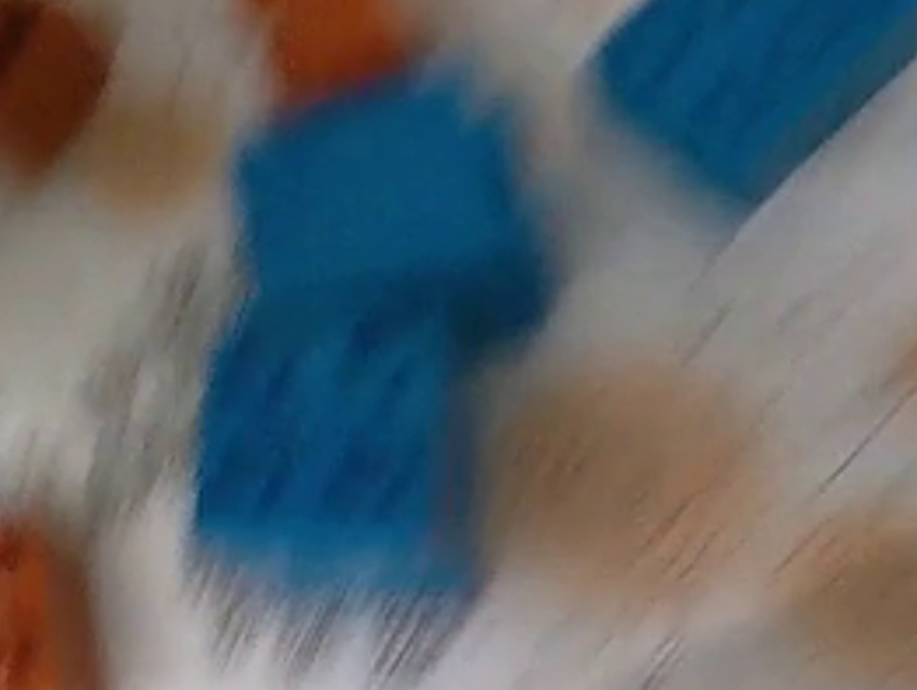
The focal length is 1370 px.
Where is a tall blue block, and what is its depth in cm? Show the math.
Location: (379, 197)
Endpoints: (251, 267), (523, 189)
Span in pixels = √((523 − 251)² + (267 − 189)²) = 283 px
True span ≈ 4.0 cm
Depth = focal length × true span ÷ span in pixels = 1370 × 4.0 ÷ 283 = 19.4 cm
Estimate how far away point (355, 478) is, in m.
0.176
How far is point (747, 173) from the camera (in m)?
0.203
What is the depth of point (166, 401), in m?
0.227
